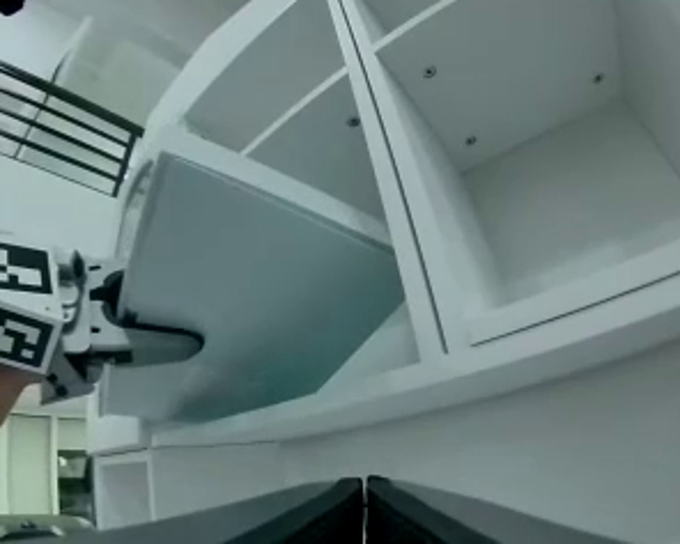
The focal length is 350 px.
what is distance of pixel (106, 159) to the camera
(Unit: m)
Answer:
2.263 m
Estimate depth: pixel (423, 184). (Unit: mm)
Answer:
237 mm
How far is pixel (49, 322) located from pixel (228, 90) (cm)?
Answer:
58.3 cm
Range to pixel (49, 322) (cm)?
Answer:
21.4 cm
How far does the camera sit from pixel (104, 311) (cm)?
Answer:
27.4 cm
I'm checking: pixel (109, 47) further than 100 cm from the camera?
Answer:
yes
